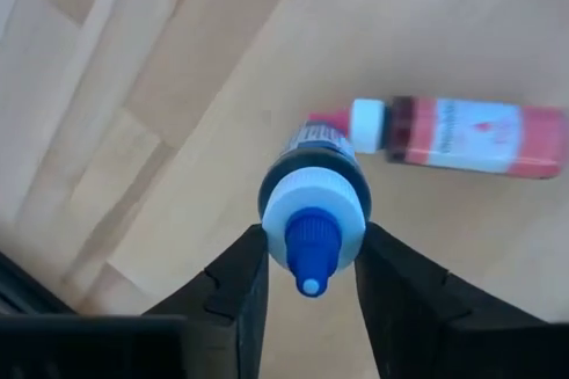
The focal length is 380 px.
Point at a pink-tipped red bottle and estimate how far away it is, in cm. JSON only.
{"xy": [491, 137], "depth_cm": 16.9}
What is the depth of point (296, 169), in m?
0.106
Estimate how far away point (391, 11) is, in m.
0.191
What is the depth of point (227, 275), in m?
0.073
